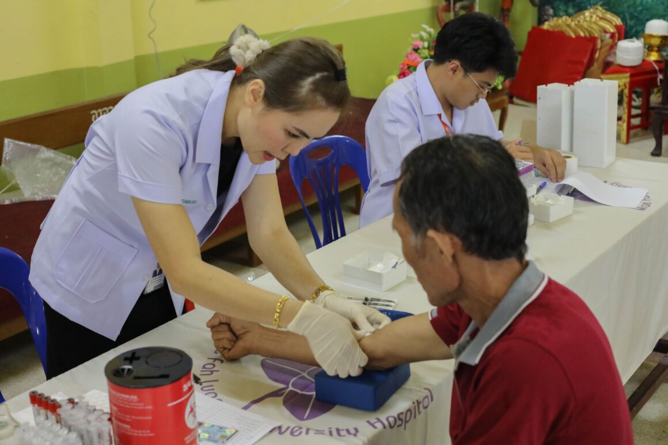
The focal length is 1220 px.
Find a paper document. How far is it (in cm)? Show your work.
Pixel: (597, 190)
Endpoints: (535, 179), (644, 198)
Apparent size = √((644 - 535)² + (198 - 179)²) = 111 px
Real size ≈ 30.3 cm
Distance = focal length × real size / apparent size = 1220 × 30.3 / 111 = 333.0 cm
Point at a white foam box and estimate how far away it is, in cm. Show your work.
Pixel: (595, 122)
Endpoints: (594, 166), (595, 79)
Apparent size = √((595 - 594)² + (166 - 79)²) = 87 px
Real size ≈ 26.6 cm
Distance = focal length × real size / apparent size = 1220 × 26.6 / 87 = 373.0 cm
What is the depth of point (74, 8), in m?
4.458
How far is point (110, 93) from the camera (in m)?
4.669
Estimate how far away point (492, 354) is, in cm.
194.3
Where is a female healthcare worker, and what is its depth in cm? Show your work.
Pixel: (188, 198)
Endpoints: (49, 375), (334, 51)
Apparent size = √((334 - 49)² + (375 - 51)²) = 432 px
Real size ≈ 87.4 cm
Distance = focal length × real size / apparent size = 1220 × 87.4 / 432 = 246.8 cm
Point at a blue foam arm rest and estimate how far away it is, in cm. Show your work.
Pixel: (364, 383)
Endpoints: (321, 400), (407, 364)
Apparent size = √((407 - 321)² + (400 - 364)²) = 93 px
Real size ≈ 17.2 cm
Distance = focal length × real size / apparent size = 1220 × 17.2 / 93 = 225.6 cm
